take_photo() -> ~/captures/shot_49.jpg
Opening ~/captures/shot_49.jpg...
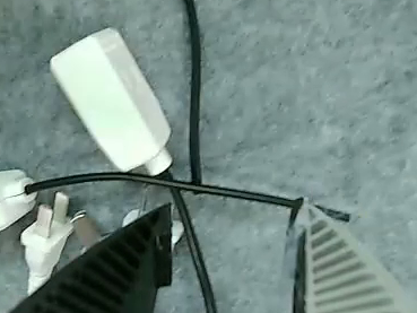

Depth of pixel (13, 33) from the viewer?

20.4 cm.

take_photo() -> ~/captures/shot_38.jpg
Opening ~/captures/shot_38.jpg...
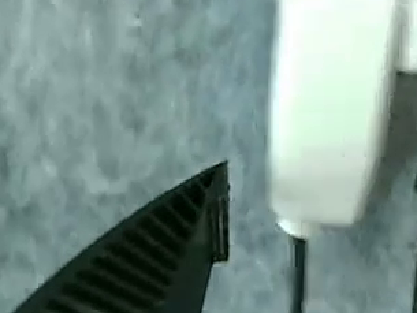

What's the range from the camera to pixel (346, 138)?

11.6 cm.

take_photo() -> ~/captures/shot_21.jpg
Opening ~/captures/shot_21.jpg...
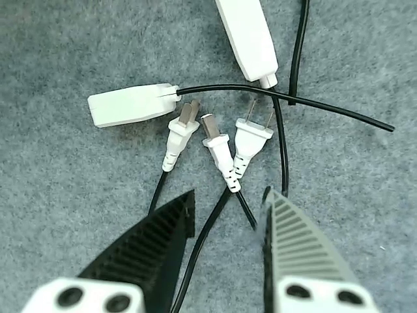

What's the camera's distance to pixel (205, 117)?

17.9 cm.

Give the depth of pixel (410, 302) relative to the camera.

20.2 cm.

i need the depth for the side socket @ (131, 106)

17.4 cm.

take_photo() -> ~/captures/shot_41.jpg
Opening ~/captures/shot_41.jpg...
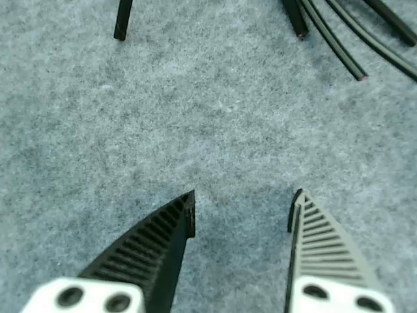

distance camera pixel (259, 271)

12.5 cm.

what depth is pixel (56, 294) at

6.7 cm.

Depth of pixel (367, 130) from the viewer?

12.2 cm.

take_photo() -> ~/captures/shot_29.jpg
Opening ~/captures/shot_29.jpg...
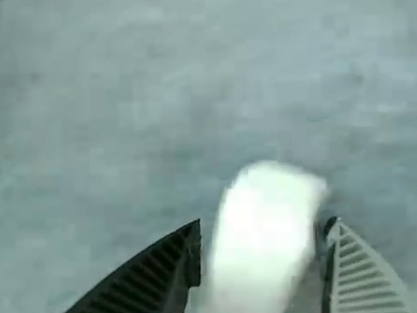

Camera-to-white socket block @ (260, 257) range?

11.1 cm.

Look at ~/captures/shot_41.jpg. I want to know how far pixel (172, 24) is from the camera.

13.8 cm.

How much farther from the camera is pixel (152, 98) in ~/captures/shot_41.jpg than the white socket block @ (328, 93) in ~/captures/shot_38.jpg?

2.4 cm.

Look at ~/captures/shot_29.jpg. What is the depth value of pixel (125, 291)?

9.7 cm.

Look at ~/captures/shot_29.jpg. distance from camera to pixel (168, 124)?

12.0 cm.

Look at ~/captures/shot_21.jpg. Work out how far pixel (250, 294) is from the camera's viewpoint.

22.9 cm.

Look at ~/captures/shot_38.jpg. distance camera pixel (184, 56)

14.3 cm.

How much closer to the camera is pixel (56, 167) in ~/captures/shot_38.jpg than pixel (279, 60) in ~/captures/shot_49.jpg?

2.9 cm.

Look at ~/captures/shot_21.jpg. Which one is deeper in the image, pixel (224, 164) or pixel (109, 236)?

Pixel (109, 236).

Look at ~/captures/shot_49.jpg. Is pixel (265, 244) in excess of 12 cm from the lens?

Yes.

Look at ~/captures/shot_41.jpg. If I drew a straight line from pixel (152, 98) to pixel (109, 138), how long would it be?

2.8 cm.

